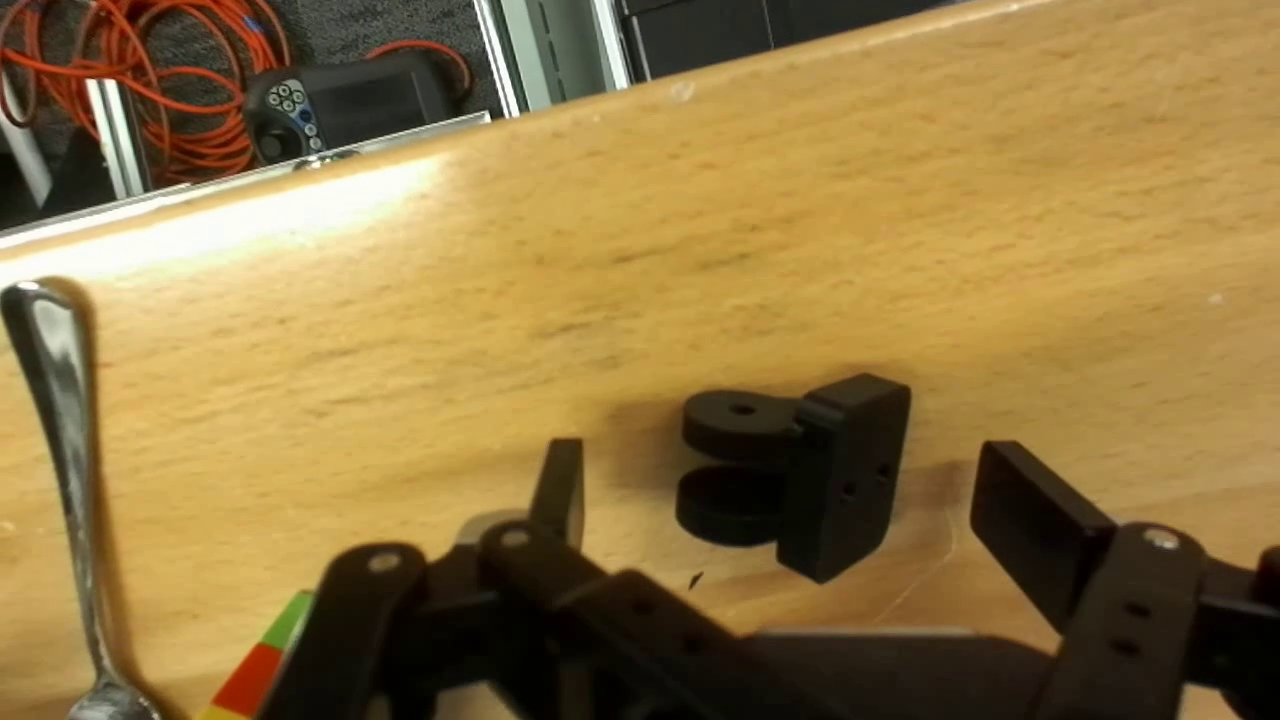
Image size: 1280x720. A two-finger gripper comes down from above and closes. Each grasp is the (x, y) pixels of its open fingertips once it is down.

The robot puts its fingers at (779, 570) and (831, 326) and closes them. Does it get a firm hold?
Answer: Yes

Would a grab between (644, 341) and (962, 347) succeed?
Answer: No

